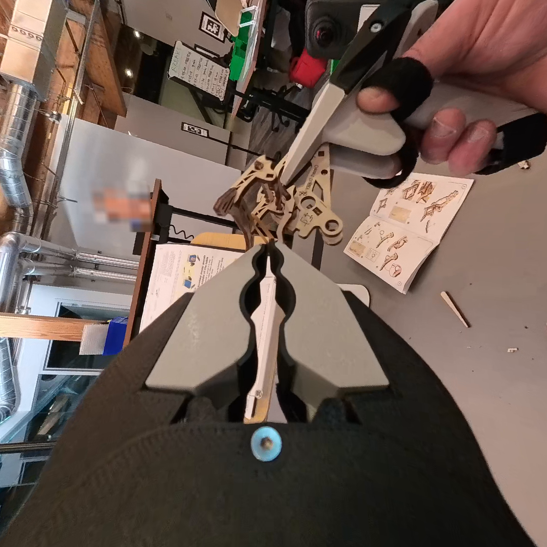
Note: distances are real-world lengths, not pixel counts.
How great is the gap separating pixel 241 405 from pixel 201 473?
17.35 inches

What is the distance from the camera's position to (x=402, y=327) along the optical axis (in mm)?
393

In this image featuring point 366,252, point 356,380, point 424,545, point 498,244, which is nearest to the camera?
point 424,545

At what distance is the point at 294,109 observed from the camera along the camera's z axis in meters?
2.431

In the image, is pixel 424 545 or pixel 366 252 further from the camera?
pixel 366 252

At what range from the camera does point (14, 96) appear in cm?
243.9

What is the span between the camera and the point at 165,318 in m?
0.083

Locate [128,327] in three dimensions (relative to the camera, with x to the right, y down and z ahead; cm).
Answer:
(-90.4, 33.5, 155.3)

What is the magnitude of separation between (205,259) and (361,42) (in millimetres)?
421

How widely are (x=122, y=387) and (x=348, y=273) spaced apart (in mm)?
508

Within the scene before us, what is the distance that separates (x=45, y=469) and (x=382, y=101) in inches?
8.11

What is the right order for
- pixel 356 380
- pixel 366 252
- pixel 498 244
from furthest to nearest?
1. pixel 366 252
2. pixel 498 244
3. pixel 356 380

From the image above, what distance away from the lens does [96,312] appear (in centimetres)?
390.5

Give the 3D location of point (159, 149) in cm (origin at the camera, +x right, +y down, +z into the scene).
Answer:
(-205.7, -225.0, 447.7)

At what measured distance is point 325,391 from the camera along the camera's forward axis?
0.065 meters

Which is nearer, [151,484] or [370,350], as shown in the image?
[151,484]

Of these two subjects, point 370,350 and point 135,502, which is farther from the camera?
point 370,350

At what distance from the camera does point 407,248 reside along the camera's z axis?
15.49 inches

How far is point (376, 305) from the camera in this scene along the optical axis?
44.7 centimetres

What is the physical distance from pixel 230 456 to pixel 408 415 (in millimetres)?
41

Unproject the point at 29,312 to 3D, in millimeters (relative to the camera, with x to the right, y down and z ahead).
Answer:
(-3209, 511, 3251)

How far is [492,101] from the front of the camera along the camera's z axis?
0.515 feet

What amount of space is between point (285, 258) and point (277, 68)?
338.0 centimetres
